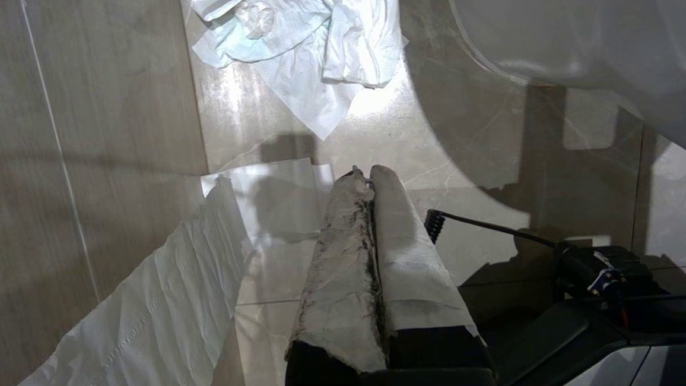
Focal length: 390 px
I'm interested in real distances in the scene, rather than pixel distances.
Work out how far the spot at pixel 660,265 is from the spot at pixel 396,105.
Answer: Around 479 mm.
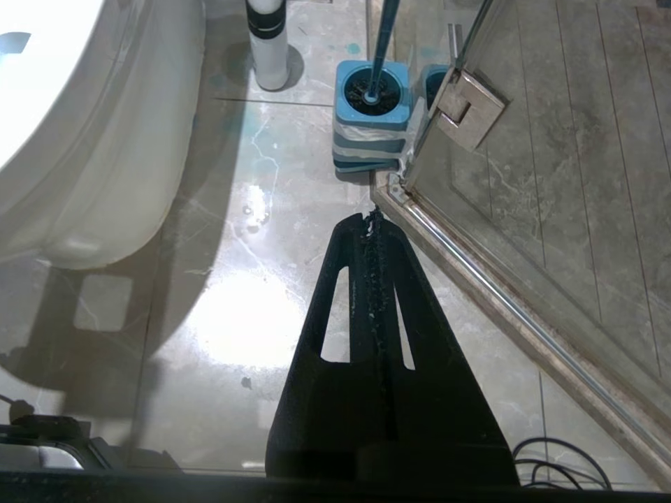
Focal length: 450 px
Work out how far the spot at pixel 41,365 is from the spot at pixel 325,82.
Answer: Around 629 mm.
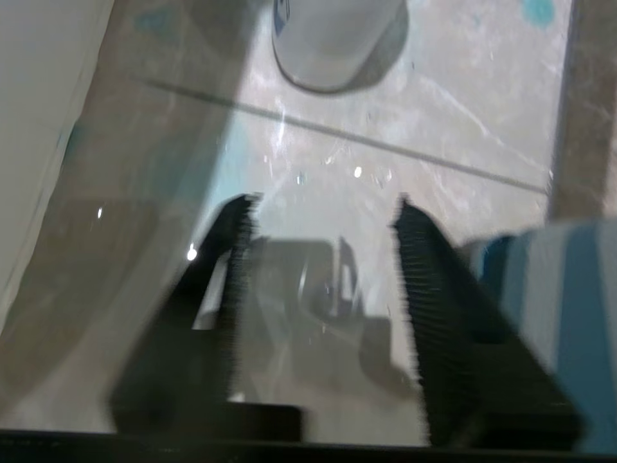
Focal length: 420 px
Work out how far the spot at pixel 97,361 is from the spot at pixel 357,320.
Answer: Around 143 mm.
